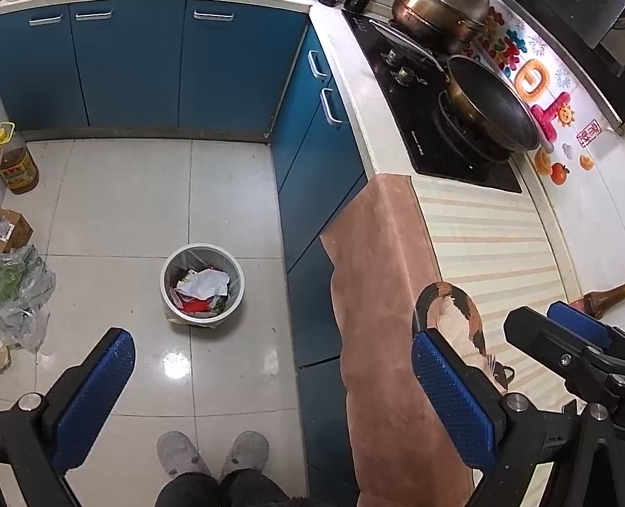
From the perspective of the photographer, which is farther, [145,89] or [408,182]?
[145,89]

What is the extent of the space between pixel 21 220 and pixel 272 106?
1.122m

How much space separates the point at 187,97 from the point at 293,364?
3.630 feet

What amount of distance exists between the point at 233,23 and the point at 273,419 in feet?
4.483

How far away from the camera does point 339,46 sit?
801mm

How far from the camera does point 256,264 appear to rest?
1298 millimetres

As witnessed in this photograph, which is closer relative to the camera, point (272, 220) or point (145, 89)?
point (145, 89)

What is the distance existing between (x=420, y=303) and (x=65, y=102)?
1428mm

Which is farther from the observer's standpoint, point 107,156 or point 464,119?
point 107,156

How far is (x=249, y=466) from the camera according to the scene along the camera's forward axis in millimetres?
923

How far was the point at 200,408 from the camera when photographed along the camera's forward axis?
101.6 centimetres

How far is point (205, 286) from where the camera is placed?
1.014m

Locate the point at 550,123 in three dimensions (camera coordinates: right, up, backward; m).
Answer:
(0.702, 0.353, -0.738)

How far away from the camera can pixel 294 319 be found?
3.723 feet

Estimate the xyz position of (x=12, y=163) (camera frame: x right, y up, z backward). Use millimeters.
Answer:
(-1165, 339, -894)

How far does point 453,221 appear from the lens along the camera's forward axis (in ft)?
2.086

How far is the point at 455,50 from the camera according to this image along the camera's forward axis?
86.4 cm

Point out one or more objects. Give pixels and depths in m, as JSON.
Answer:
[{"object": "tiled floor", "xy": [126, 200], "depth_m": 1.211}]
